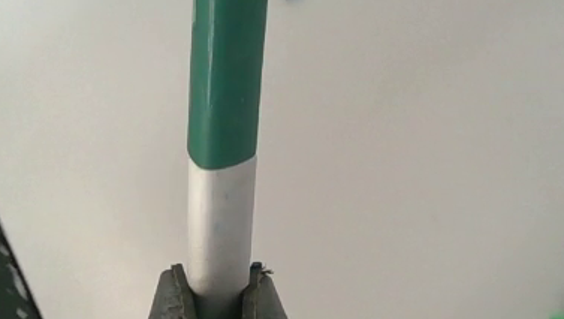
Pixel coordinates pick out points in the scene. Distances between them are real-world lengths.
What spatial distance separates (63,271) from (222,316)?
1.044ft

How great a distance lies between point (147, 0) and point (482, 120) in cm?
23.6

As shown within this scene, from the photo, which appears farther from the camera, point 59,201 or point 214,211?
point 59,201

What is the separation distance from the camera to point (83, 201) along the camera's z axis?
41.1 centimetres

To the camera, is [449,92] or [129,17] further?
[129,17]

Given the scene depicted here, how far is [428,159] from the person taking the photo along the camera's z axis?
0.36 meters

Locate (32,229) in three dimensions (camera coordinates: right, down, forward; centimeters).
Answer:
(-16.7, 4.7, 41.6)

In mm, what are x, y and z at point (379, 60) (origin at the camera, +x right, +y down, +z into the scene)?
(55, -56, 385)

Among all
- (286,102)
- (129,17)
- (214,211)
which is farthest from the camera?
(129,17)

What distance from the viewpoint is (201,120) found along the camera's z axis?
107 mm

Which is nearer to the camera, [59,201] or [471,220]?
[471,220]

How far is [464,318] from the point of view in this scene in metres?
0.33

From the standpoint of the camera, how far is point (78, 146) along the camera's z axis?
426 mm

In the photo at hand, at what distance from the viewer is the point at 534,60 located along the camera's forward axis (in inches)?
14.17

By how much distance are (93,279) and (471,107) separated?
0.24 meters

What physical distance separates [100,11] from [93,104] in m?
0.07

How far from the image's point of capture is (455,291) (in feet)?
1.09

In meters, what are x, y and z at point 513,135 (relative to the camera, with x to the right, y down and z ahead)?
(0.121, -0.012, 0.350)

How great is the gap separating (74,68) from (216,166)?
370 millimetres

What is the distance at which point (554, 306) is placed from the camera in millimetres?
318

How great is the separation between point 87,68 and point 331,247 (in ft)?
0.70

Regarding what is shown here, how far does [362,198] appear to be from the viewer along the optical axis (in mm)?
362

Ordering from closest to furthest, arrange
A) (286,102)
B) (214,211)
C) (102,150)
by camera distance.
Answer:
(214,211) → (286,102) → (102,150)
